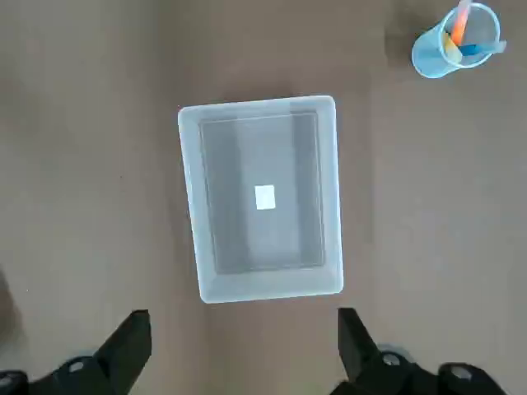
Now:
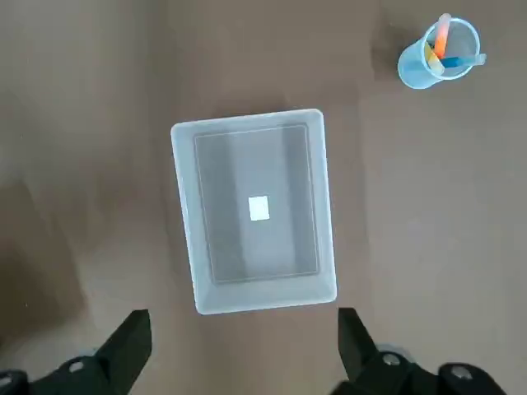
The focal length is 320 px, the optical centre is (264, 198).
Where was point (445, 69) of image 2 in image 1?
[463, 57]
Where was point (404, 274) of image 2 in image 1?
[411, 267]
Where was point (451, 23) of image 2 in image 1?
[471, 8]
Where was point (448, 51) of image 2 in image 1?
[466, 38]
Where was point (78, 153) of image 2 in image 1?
[82, 137]
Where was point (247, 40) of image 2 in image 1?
[257, 24]
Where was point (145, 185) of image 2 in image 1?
[150, 171]
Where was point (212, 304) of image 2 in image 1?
[217, 293]
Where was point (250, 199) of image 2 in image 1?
[257, 188]
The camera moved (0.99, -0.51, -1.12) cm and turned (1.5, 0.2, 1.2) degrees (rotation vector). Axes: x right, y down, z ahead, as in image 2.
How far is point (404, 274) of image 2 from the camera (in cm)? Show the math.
Same point in image 1: (411, 267)
Lens distortion: small
Corrected for the turn = (411, 267) rotated by (-1.5, -0.2, -1.2) degrees = (412, 273)
Parallax in x = 412 − 404 = 8 px, too small to triangulate
Depth ≈ 63.3 cm
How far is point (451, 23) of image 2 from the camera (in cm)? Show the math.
Same point in image 1: (471, 8)
Lens distortion: small
Corrected for the turn = (471, 8) rotated by (-1.5, -0.2, -1.2) degrees = (462, 15)
Parallax in x = 462 − 451 = 11 px
Pixels from centre = 462 − 264 = 198 px
Depth = (focal length × move right − pixels from centre × move ahead) ÷ parallax = (320 × 0.99 − 198 × (-1.12)) ÷ 11 = (316.8 − (-221.76)) ÷ 11 = 538.56 ÷ 11 = 49.0 cm
